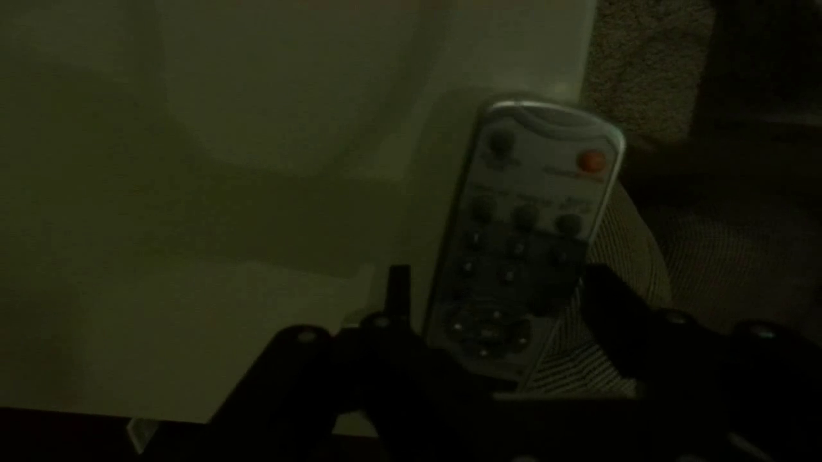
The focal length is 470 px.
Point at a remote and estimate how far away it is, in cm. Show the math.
Location: (546, 151)
Edge pixels: (449, 221), (584, 263)
Size in the image = sqrt((584 - 449)^2 + (263 - 221)^2) = 141 px
True size ≈ 4.7 cm
Distance = focal length * true size / size in the image = 470 * 4.7 / 141 = 15.7 cm
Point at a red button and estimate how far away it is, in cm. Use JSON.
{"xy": [592, 161], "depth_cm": 14.5}
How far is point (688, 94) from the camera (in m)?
0.82
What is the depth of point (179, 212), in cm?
18.0
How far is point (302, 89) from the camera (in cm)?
15.2
